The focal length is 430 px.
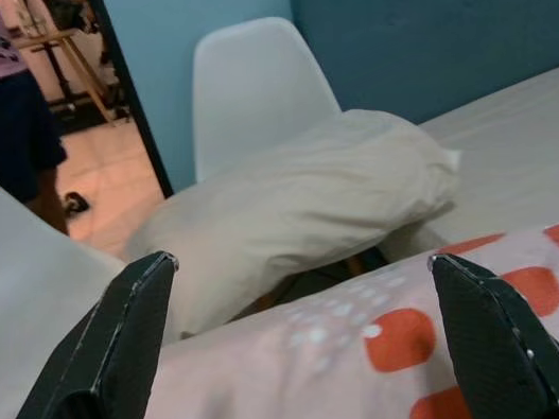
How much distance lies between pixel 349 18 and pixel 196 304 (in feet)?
2.31

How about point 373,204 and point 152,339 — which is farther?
point 373,204

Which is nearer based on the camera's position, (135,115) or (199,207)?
(199,207)

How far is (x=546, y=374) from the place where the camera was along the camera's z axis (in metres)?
0.07

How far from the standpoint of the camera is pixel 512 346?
0.08 metres

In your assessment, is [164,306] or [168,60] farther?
[168,60]

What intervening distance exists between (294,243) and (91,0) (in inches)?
26.90

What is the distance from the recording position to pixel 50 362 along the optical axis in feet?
0.24

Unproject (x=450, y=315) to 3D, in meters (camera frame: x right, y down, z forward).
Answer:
(0.041, 0.026, 0.105)

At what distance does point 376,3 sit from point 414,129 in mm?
339

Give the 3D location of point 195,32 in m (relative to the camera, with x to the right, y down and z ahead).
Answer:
(-0.189, -0.399, 0.978)

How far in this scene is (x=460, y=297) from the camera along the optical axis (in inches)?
3.89

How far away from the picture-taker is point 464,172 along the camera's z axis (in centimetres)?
81.7

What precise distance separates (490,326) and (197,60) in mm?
983

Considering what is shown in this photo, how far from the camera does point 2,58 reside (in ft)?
3.52

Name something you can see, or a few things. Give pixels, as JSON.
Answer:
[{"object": "pillow", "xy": [380, 362]}]

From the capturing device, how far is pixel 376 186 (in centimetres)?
72.5

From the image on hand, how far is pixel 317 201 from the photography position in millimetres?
701
